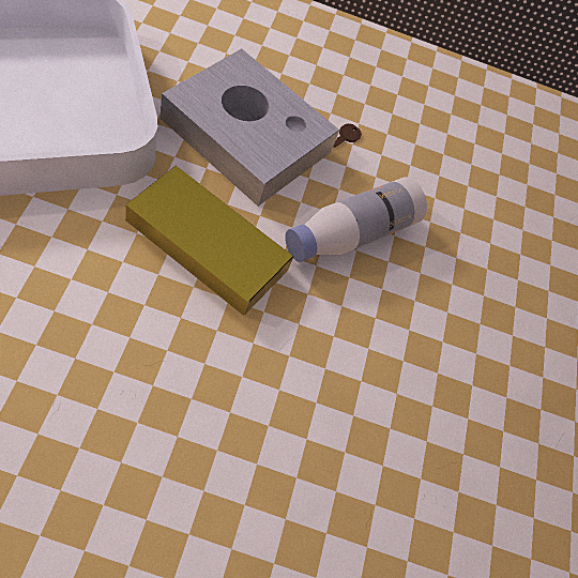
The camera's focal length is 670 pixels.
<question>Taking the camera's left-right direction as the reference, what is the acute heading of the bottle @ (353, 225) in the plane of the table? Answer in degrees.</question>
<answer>31</answer>
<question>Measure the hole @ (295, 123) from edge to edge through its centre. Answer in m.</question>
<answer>0.02</answer>
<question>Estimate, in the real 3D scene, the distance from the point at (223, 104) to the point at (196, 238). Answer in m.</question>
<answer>0.17</answer>
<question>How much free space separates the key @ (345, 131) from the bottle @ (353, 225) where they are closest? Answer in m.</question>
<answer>0.07</answer>
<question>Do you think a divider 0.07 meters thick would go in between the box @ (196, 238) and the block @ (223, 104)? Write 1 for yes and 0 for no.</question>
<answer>0</answer>
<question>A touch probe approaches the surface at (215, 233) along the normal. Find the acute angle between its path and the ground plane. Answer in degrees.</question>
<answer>90</answer>
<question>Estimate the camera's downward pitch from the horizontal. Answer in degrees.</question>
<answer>58</answer>
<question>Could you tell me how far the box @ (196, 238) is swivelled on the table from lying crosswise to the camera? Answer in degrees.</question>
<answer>37</answer>
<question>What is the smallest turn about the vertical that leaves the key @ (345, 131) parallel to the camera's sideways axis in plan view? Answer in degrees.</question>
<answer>46</answer>
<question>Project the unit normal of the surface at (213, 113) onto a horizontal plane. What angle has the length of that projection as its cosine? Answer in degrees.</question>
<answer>90</answer>
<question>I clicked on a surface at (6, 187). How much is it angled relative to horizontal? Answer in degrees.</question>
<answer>90</answer>
